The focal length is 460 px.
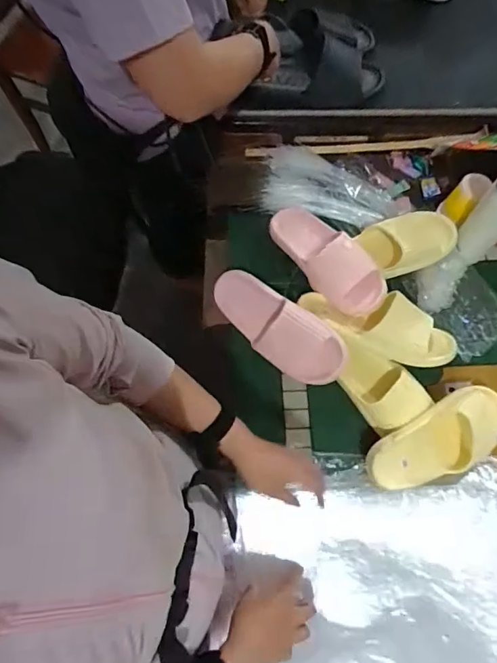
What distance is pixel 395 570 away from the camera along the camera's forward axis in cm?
61.5

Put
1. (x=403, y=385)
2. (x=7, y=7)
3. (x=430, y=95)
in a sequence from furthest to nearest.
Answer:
(x=7, y=7) > (x=430, y=95) > (x=403, y=385)

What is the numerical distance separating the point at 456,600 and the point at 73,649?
536 mm

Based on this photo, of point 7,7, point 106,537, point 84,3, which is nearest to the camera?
point 106,537

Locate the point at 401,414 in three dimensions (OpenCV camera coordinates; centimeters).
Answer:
(23.9, 13.0, 71.4)

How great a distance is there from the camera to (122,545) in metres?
0.319

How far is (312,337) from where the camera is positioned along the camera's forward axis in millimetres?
697

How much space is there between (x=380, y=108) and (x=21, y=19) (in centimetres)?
110.1

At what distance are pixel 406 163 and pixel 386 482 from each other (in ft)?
2.058

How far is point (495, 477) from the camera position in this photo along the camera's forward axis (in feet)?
2.235

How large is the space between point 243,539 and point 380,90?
796 millimetres

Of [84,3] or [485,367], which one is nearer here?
[84,3]

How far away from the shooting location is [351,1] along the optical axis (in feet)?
3.078

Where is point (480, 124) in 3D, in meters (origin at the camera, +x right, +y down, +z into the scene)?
(0.435, -0.388, 0.856)

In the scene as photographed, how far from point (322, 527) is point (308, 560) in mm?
48

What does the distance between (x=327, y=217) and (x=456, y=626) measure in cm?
66.9

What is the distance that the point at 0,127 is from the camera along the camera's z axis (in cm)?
159.1

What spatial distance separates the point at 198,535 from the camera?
0.451m

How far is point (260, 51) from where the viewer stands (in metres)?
0.645

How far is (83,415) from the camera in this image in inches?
11.54

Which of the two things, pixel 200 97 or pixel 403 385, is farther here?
pixel 403 385

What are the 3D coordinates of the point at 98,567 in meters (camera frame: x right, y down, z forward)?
(-0.098, 0.153, 0.297)

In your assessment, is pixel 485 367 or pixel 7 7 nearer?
pixel 485 367
